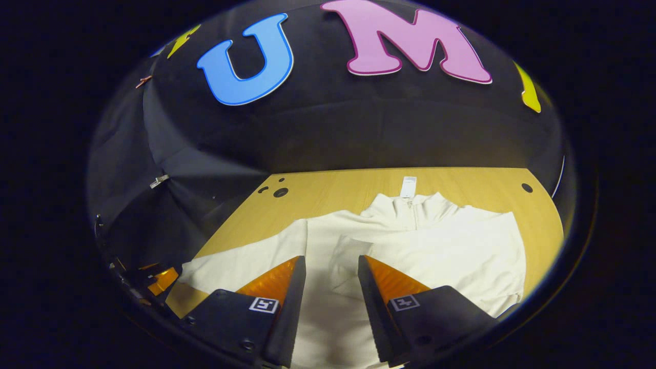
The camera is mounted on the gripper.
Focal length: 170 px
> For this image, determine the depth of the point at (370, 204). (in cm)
39.3 cm
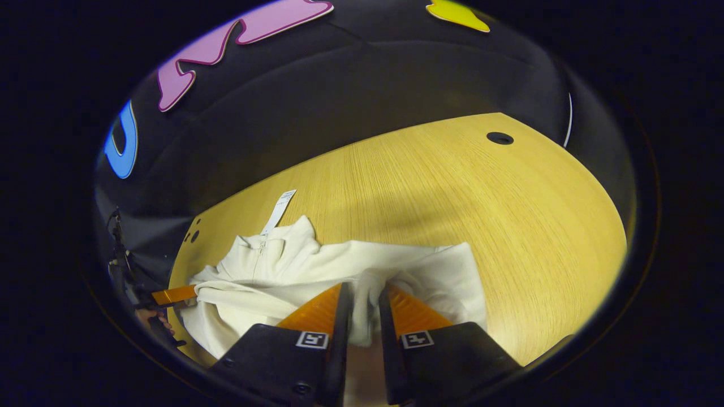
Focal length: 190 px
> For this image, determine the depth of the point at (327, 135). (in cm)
38.0 cm
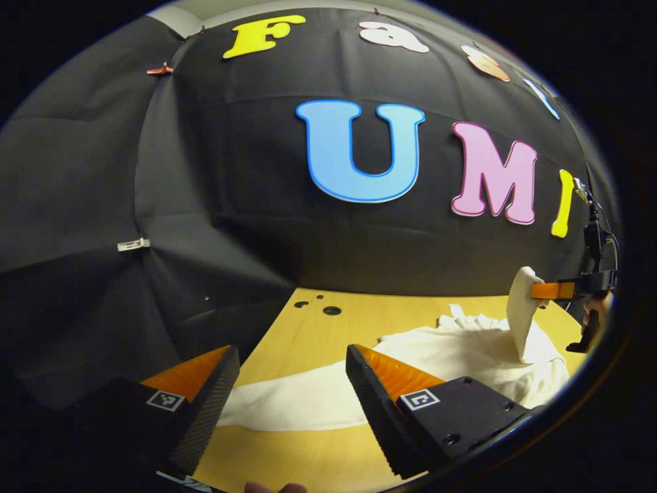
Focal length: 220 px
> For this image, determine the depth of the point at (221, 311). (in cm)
65.0 cm
